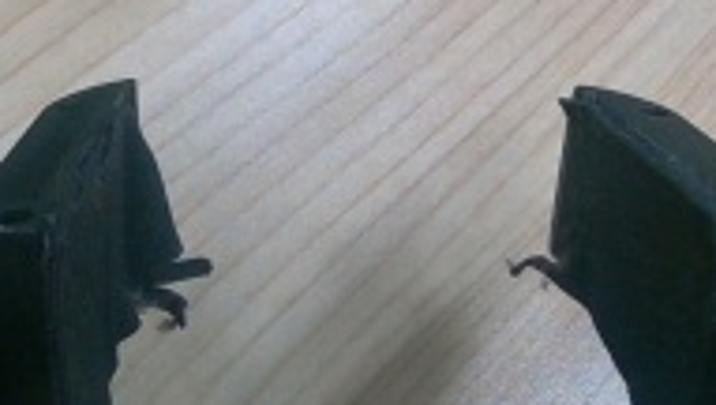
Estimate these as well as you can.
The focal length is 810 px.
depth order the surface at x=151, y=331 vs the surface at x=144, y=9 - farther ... the surface at x=144, y=9
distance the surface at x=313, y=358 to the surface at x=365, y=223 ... 1 inch
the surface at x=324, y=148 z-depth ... 5 inches
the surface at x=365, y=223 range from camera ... 5 inches
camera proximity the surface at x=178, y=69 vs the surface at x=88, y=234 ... the surface at x=88, y=234
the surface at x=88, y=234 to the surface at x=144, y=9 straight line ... 3 inches
